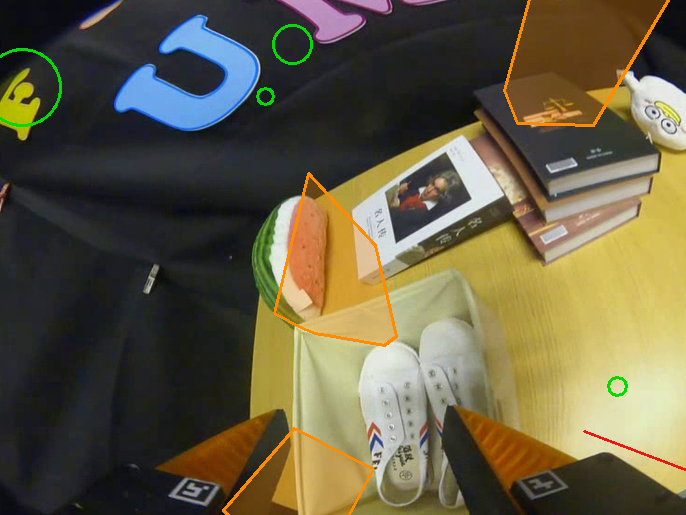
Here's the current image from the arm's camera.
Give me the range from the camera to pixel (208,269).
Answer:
107.0 cm
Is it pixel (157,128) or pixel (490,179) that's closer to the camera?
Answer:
Pixel (490,179)
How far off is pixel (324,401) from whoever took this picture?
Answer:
31.6 cm
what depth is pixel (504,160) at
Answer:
42.4 cm
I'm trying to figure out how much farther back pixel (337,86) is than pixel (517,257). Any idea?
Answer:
22.6 cm
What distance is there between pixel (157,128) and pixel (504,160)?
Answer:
81.1 cm
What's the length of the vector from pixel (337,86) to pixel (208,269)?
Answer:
83.7 cm
